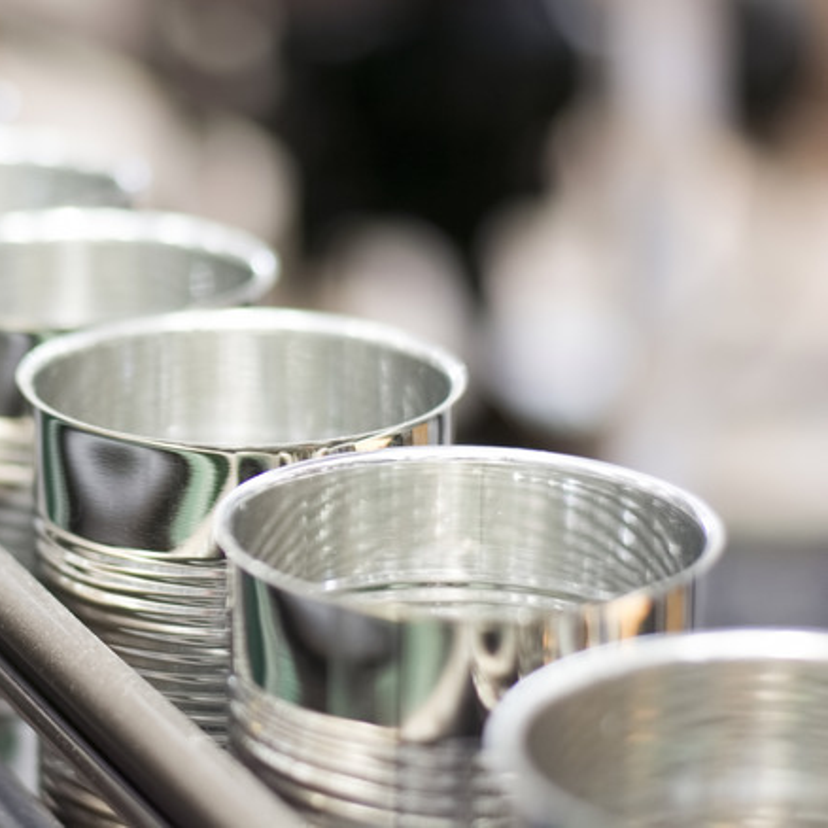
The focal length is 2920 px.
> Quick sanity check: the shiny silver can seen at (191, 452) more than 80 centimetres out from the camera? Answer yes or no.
no
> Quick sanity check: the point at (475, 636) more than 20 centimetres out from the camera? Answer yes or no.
yes
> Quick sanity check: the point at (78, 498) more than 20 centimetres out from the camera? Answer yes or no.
yes
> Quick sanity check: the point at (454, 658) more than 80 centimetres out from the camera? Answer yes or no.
no
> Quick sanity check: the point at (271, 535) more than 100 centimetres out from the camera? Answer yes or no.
no
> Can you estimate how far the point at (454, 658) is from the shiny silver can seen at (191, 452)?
6.4 centimetres
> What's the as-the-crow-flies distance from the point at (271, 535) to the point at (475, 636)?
Around 4.9 centimetres.
